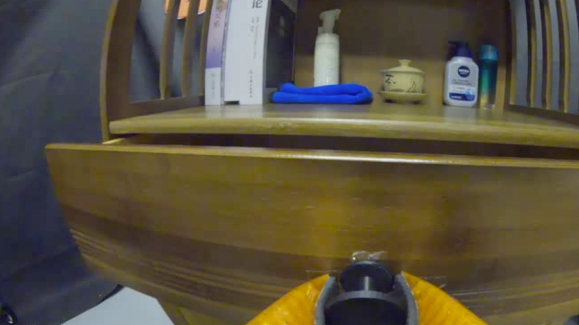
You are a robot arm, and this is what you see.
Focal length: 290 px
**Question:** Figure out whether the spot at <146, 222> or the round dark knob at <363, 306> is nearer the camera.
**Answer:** The round dark knob at <363, 306>.

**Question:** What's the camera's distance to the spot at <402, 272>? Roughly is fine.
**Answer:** 13 cm.

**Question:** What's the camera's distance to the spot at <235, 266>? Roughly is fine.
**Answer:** 16 cm.

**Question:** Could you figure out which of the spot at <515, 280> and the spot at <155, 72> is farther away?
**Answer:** The spot at <155, 72>.

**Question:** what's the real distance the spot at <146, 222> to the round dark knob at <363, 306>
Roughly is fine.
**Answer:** 15 cm.

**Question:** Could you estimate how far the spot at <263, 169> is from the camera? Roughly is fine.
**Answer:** 14 cm.

